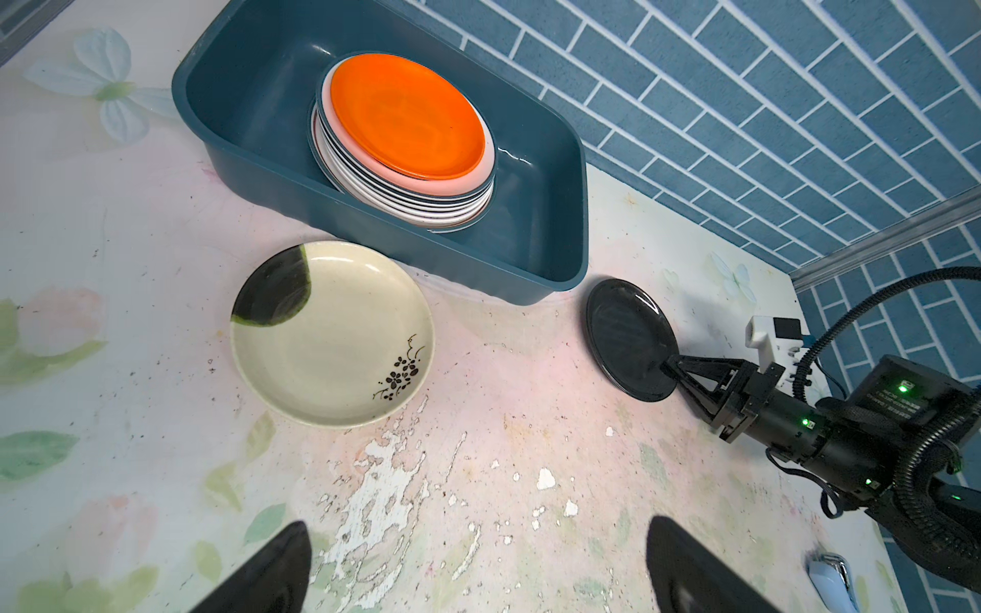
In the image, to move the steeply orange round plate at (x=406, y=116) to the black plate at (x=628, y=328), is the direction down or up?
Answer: Down.
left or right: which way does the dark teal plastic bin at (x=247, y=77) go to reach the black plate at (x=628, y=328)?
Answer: Right.
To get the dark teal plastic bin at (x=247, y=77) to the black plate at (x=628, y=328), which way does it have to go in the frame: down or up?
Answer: Down.
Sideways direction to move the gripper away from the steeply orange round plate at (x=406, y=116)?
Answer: Right.
